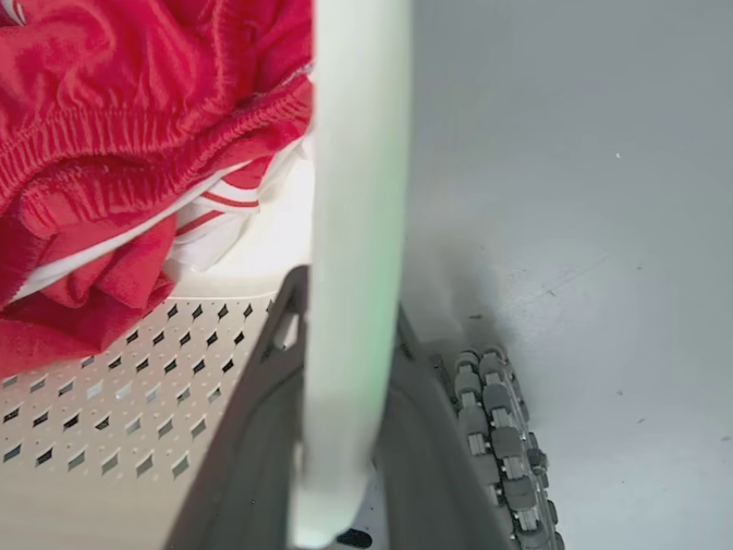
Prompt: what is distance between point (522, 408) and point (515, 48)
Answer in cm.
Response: 33.4 centimetres

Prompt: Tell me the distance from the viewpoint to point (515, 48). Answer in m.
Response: 0.423 metres

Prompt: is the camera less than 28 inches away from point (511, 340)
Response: yes

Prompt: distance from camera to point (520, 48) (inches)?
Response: 16.6 inches

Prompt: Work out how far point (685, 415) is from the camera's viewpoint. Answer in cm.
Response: 53.7 centimetres

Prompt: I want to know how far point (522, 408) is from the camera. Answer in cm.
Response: 54.3 centimetres

